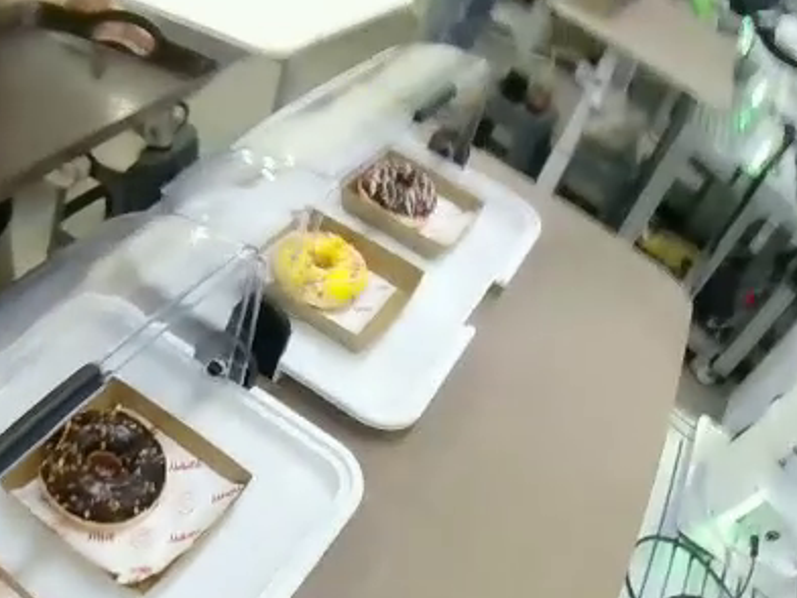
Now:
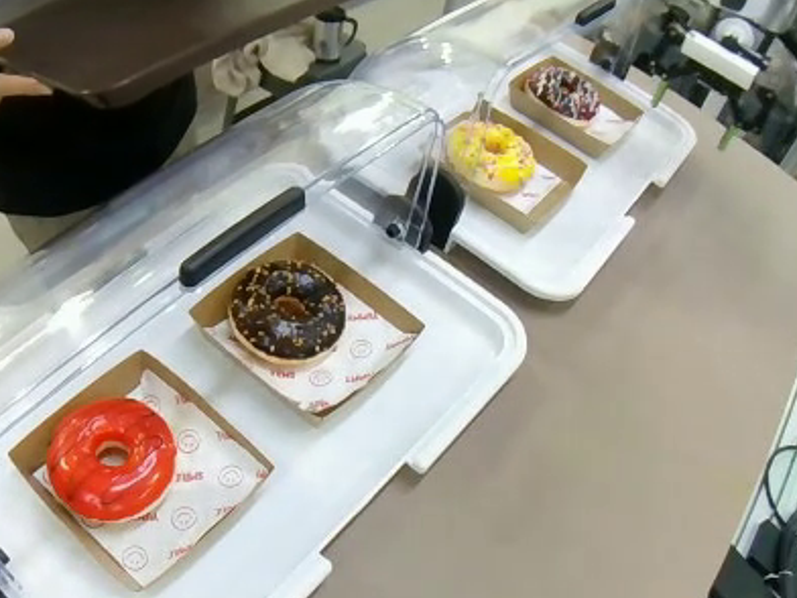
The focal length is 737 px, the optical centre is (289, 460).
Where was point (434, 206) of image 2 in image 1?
[257, 340]
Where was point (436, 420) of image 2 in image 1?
[268, 578]
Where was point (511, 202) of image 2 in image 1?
[342, 321]
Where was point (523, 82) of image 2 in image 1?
[356, 182]
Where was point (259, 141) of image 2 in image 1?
[55, 295]
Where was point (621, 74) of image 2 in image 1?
[461, 160]
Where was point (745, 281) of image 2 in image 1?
[595, 379]
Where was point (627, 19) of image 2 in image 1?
[467, 105]
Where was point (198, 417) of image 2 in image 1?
[10, 596]
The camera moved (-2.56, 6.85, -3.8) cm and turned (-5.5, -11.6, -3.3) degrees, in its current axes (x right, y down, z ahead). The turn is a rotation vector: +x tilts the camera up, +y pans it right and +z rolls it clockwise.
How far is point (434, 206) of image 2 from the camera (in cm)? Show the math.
In image 1: (257, 340)
Lens distortion: too large to triangulate
Estimated depth ≈ 60.5 cm
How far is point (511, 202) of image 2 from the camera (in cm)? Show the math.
In image 1: (342, 321)
Lens distortion: too large to triangulate
Estimated depth ≈ 69.0 cm
